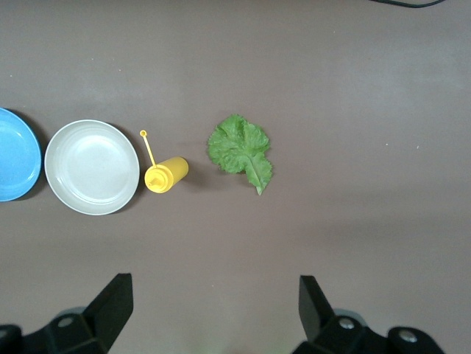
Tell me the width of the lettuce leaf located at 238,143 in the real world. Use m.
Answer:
0.141 m
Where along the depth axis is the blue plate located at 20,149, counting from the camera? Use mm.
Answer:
585 mm
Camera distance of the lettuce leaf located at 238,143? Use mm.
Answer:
577 mm
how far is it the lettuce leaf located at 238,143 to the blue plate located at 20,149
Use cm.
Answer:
45.2 cm
